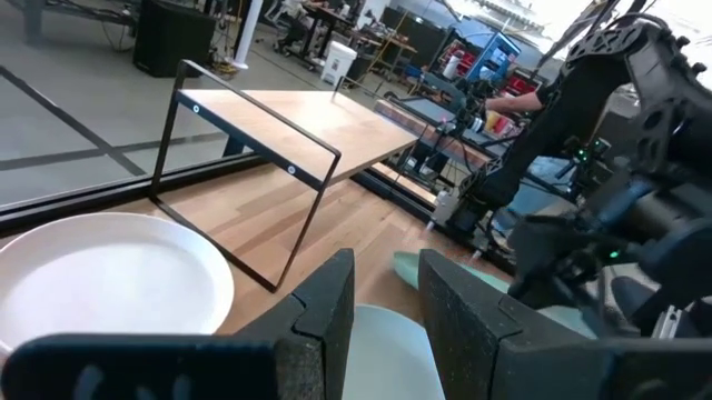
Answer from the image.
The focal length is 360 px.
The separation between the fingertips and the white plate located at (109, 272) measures 34 centimetres.
